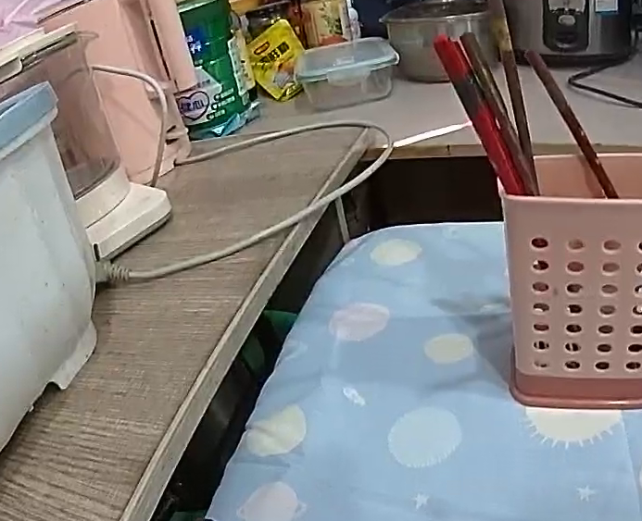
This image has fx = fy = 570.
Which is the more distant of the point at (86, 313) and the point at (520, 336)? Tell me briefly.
The point at (86, 313) is the more distant one.

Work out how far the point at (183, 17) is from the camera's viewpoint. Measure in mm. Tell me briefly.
It's about 719 mm away.

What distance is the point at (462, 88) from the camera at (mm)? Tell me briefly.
Approximately 235 mm.

